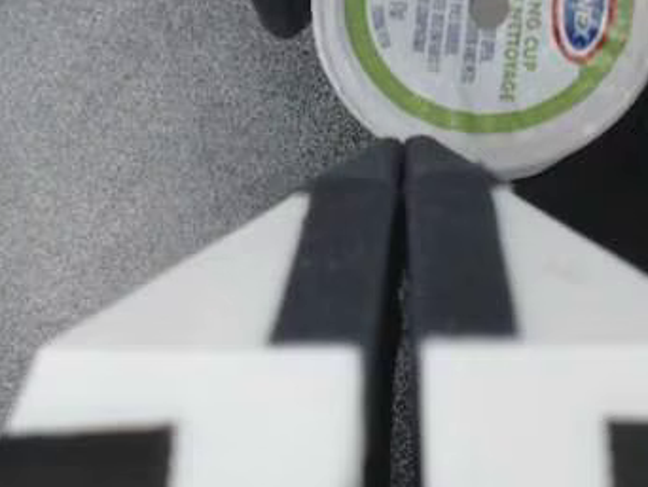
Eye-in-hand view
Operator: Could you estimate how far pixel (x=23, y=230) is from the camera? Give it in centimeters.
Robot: 21.6 centimeters
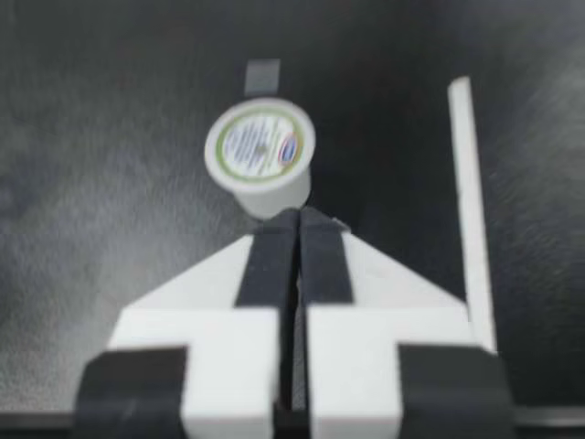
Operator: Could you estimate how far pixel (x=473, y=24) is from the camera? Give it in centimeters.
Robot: 32.6 centimeters
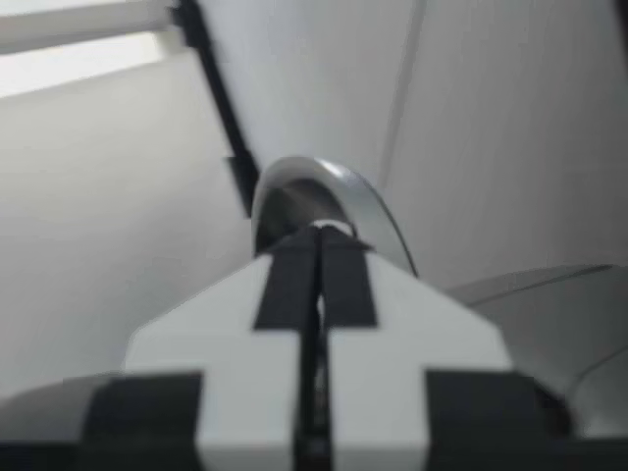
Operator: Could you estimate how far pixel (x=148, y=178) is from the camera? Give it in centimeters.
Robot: 88.5 centimeters
